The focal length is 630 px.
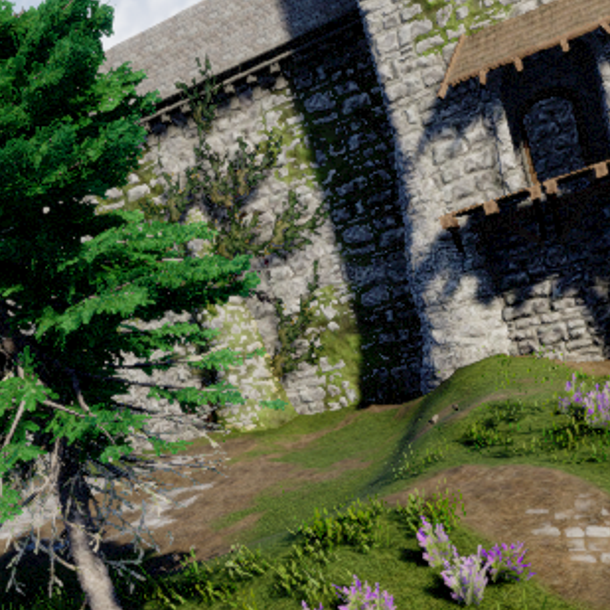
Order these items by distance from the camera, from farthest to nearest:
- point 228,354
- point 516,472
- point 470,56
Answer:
point 470,56
point 516,472
point 228,354

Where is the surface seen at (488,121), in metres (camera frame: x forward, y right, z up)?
(20.82, 5.84, 5.54)

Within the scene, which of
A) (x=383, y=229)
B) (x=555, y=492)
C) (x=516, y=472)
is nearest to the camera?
(x=555, y=492)

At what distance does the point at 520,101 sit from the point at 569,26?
2499 mm

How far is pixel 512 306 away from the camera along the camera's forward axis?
2108 centimetres

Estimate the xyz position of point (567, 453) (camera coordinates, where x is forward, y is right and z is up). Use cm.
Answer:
(1143, 505, -284)

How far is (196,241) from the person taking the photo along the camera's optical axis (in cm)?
2746

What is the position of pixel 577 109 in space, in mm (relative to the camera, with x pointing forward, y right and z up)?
(20689, 8625, 5939)

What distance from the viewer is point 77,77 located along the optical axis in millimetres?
6643

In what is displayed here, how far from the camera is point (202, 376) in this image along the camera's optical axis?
2849cm

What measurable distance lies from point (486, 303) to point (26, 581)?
52.1 ft

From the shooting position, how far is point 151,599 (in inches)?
400

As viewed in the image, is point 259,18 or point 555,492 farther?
point 259,18

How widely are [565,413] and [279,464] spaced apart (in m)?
10.5

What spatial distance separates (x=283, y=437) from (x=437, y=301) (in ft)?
26.7

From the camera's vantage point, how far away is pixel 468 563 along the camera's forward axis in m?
7.52

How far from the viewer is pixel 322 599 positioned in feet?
26.5

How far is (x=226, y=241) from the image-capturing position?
27.2 m

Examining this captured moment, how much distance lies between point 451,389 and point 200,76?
15981 millimetres

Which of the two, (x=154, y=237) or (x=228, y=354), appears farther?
(x=228, y=354)

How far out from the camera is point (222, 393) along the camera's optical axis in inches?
263

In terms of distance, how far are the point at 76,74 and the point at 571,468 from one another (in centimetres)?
930

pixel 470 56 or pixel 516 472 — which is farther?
pixel 470 56
